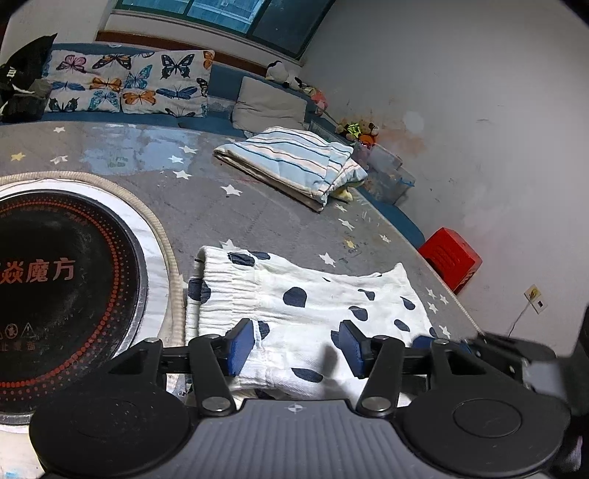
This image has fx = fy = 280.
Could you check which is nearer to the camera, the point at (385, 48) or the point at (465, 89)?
point at (465, 89)

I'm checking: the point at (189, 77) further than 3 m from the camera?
no

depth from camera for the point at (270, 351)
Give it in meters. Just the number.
0.14

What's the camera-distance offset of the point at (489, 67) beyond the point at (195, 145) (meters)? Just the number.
0.73

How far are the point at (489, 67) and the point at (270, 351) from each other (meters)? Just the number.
2.08

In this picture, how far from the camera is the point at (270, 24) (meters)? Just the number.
2.03

